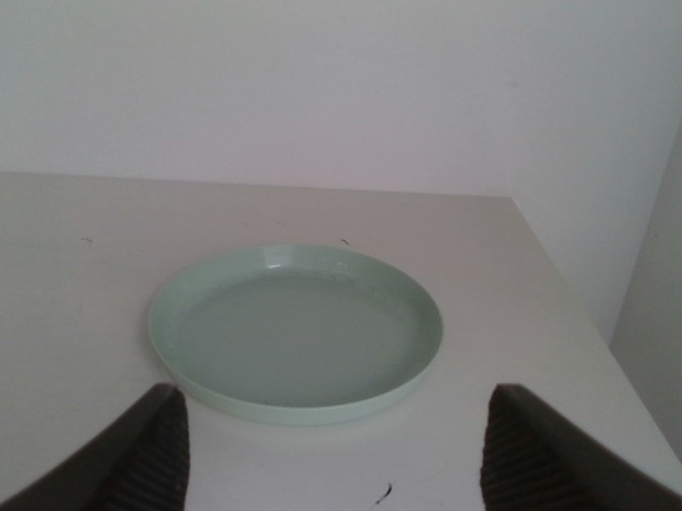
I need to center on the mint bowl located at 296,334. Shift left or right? Left
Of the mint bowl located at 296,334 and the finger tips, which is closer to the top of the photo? The mint bowl located at 296,334
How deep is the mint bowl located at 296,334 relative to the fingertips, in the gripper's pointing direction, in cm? Approximately 27.8 cm
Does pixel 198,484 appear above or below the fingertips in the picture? Below
